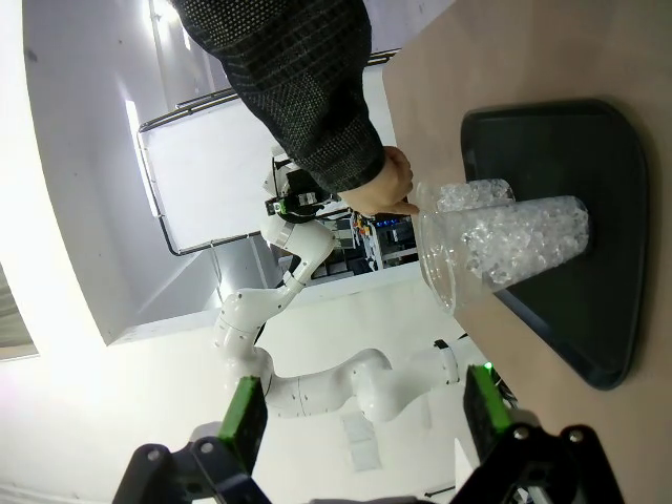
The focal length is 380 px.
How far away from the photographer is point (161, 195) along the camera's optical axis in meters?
2.411

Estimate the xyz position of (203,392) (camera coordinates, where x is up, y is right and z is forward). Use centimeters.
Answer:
(-79.3, -82.8, 214.3)

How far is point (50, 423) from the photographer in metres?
2.218

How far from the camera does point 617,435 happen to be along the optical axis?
27.4 cm

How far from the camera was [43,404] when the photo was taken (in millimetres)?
2181

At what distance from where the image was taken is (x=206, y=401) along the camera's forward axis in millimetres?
2161

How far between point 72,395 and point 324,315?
79.29 inches

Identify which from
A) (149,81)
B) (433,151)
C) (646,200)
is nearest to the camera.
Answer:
(646,200)

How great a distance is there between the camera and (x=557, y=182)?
32.0 centimetres

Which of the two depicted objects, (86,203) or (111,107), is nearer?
(86,203)

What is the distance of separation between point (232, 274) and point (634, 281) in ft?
17.281

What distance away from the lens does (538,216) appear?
0.921 ft

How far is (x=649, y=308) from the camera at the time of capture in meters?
0.222

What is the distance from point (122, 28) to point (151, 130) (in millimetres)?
1701

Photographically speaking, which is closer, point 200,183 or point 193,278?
point 200,183

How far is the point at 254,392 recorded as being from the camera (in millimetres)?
134

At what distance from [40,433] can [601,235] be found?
144.97 inches

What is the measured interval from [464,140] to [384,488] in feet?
8.795

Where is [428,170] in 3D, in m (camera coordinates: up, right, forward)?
(0.190, 0.187, 0.730)

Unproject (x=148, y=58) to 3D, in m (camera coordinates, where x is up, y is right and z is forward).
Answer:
(2.281, -2.081, 3.360)

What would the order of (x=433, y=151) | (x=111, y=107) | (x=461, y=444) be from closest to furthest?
(x=433, y=151) → (x=461, y=444) → (x=111, y=107)

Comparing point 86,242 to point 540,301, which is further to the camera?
point 86,242

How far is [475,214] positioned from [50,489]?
426.1cm
